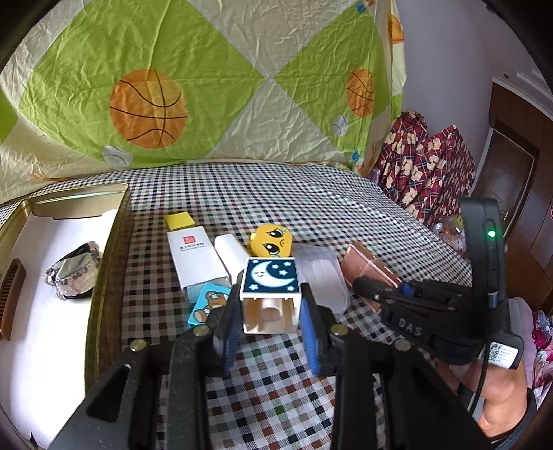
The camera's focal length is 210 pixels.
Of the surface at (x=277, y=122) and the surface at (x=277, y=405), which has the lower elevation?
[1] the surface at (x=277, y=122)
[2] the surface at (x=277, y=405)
2

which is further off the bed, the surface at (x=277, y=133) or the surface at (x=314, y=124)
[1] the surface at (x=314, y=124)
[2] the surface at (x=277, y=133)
1

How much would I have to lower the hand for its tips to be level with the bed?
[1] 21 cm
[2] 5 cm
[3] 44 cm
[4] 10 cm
2

